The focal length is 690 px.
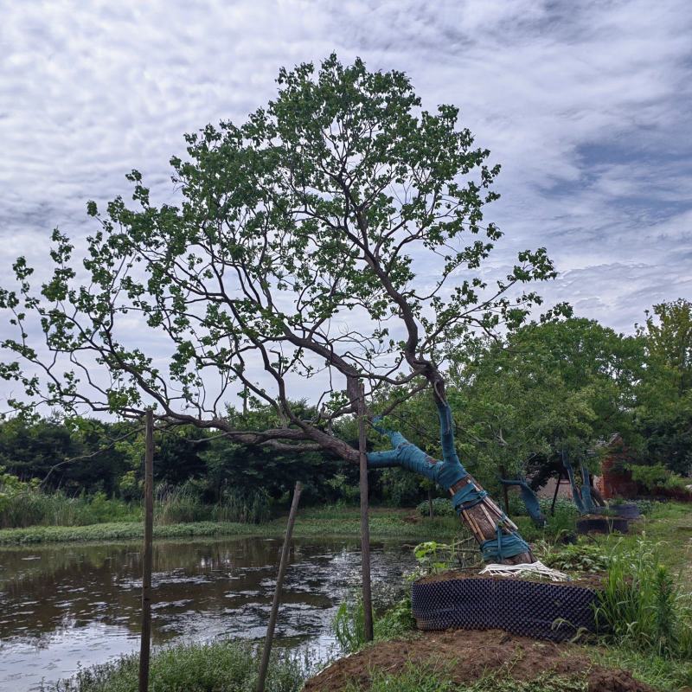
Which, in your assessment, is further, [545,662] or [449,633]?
[449,633]

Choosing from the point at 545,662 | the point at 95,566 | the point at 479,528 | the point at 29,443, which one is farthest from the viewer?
the point at 29,443

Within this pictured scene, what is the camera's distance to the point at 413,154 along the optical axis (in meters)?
8.72

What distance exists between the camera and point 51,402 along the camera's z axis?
331 inches

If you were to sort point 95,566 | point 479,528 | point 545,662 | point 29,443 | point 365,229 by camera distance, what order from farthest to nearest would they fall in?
point 29,443 > point 95,566 > point 365,229 > point 479,528 > point 545,662

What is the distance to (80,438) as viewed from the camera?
856cm

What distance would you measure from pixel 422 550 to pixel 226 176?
530 cm

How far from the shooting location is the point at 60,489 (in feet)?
82.9

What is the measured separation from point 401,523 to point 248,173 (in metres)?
14.6

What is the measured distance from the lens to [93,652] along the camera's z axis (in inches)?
304

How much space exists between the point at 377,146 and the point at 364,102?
22.2 inches

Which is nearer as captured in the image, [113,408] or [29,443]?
[113,408]

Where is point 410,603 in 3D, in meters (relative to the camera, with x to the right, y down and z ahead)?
(0.60, 2.41, 6.48)

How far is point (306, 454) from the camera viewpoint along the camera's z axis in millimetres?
23703

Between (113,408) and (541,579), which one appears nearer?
(541,579)

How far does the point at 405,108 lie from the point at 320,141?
3.78 feet

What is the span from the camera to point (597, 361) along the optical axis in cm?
2027

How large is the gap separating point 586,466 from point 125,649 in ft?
40.2

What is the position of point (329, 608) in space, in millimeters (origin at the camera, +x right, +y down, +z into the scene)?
(-241, 3744, 9867)

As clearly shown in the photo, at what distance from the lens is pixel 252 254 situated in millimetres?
9641

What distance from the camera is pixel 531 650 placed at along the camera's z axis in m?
4.45

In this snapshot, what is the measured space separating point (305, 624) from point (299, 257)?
4.94m

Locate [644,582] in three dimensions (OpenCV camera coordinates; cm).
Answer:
(221, 175, 511)
